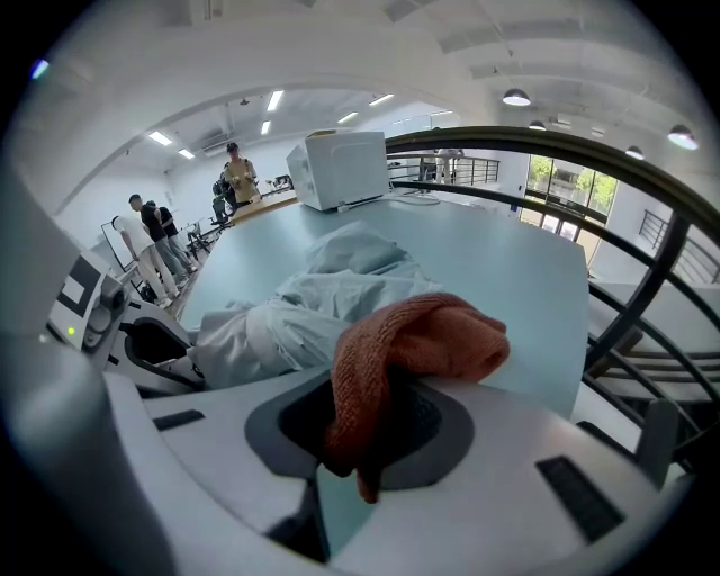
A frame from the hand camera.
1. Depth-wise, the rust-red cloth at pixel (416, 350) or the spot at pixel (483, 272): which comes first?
the rust-red cloth at pixel (416, 350)
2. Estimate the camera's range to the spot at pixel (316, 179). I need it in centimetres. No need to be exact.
49 centimetres
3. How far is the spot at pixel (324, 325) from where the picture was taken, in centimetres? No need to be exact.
11 centimetres
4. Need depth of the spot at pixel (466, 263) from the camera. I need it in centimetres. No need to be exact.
24 centimetres
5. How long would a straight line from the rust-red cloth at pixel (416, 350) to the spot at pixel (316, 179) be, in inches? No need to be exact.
22 inches
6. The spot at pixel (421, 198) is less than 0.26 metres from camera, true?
no
